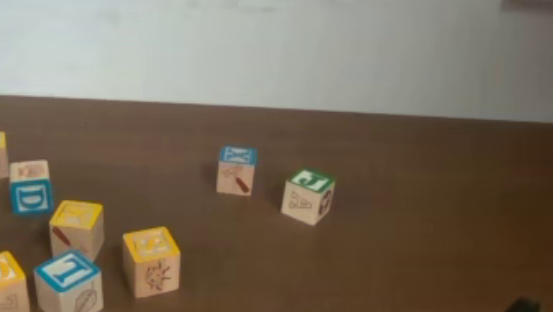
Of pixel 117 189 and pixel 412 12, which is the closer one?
pixel 117 189

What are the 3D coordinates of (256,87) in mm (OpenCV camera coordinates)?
(-25, -80, 634)

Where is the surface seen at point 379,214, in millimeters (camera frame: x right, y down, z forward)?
(85, 49, 471)

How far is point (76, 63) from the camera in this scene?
0.59m

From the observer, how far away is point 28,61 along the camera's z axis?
1.898ft

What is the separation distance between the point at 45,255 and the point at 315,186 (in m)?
0.21

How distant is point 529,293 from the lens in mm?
406

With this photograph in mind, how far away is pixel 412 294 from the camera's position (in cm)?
38.4

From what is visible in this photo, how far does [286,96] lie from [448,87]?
18.9cm

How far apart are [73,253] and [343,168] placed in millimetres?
292

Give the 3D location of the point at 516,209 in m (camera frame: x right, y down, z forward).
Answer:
(0.206, 0.047, 0.508)

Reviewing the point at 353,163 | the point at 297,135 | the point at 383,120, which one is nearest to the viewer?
the point at 353,163

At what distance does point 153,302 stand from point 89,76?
0.35 m

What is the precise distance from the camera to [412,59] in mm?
642

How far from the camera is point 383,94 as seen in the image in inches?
25.95

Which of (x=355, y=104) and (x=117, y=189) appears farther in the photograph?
(x=355, y=104)

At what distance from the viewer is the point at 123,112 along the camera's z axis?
58.8 cm

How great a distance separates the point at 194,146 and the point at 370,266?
0.22m

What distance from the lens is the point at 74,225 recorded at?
1.137 feet

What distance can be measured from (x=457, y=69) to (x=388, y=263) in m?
0.33

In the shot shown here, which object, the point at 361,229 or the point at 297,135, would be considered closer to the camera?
the point at 361,229

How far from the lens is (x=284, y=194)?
0.44 meters

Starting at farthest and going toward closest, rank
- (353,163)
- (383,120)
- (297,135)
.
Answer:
(383,120) → (297,135) → (353,163)
